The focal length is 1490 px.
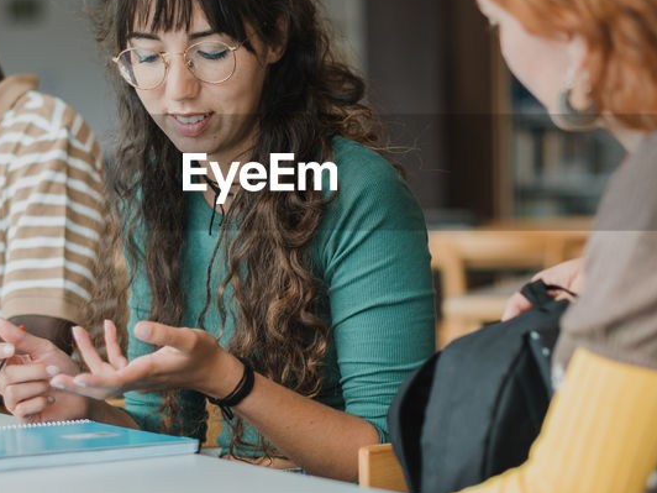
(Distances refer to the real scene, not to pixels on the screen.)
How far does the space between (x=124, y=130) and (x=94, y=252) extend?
178mm

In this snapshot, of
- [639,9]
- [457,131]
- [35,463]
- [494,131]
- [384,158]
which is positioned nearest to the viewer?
[639,9]

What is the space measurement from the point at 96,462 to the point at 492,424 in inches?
14.3

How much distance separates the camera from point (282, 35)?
1.90 m

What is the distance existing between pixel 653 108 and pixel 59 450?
60 centimetres

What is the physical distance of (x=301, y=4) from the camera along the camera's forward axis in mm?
1912

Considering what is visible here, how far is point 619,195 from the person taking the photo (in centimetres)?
103

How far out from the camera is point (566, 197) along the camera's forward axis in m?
8.84

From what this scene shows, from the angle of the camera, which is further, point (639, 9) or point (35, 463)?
point (35, 463)

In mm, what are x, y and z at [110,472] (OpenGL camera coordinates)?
(-184, -191, -1282)

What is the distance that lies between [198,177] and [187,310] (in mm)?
172

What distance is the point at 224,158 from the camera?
191 cm

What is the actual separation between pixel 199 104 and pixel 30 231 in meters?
0.40

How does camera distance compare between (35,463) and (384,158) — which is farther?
(384,158)

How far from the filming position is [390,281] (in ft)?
5.83

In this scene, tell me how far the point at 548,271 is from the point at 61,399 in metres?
0.56

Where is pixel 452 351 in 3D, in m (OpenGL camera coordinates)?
(0.10, -0.09, -1.25)

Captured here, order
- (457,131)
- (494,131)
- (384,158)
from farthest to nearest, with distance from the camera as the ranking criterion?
(494,131) > (457,131) > (384,158)

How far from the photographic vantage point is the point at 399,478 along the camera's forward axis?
1386mm

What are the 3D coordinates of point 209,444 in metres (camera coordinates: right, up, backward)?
(-0.14, -0.24, -1.83)

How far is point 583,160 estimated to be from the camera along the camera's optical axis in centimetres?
880

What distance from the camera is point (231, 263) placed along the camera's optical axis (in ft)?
5.99

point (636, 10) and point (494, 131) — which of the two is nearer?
point (636, 10)
